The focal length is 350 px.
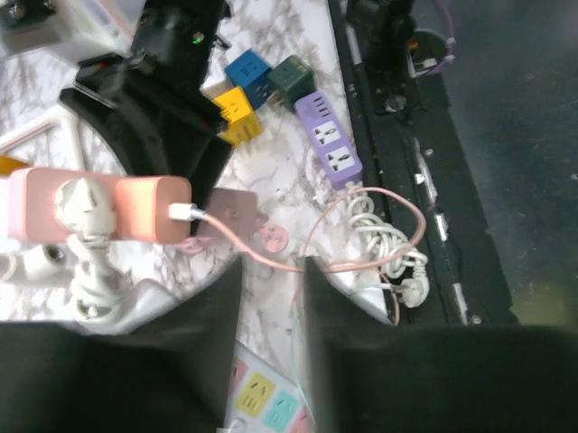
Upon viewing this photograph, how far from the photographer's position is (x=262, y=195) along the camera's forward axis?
1.810 ft

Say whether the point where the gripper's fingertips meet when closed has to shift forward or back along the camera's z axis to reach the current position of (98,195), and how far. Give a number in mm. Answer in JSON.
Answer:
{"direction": "forward", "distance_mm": 58}

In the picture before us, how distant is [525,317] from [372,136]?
320 millimetres

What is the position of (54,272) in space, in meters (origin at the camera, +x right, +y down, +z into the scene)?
(-0.283, 0.062, 0.419)

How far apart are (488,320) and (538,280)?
0.268 ft

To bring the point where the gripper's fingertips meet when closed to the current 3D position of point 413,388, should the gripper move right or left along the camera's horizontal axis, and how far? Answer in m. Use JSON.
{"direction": "right", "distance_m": 0.018}

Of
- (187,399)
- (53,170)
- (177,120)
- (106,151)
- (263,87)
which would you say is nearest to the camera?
(187,399)

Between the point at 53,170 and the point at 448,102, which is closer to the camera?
the point at 53,170

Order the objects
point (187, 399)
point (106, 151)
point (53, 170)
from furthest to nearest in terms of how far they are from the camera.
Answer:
point (106, 151) → point (53, 170) → point (187, 399)

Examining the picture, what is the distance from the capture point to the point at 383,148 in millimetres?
539

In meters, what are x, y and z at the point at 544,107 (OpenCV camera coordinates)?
(0.367, -0.164, 0.508)

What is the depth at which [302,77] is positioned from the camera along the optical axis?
54.0cm

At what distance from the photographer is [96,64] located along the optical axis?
22.8 centimetres

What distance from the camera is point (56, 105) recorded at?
0.707 m

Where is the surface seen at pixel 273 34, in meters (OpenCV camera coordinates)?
(-0.034, -0.347, 0.655)

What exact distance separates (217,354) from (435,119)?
0.539 meters

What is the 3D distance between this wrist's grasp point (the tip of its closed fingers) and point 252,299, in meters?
0.368

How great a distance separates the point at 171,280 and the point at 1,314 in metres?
0.302

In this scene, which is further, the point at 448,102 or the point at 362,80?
the point at 362,80

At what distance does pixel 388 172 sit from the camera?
1.722 ft

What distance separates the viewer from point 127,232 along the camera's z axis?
0.734 ft

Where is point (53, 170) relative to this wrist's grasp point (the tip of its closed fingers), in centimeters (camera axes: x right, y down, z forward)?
(-13.0, -4.7, 5.2)

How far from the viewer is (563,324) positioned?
418 mm

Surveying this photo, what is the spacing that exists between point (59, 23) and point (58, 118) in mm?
561

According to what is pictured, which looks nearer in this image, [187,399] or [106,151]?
[187,399]

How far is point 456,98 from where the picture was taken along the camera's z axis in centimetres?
54.0
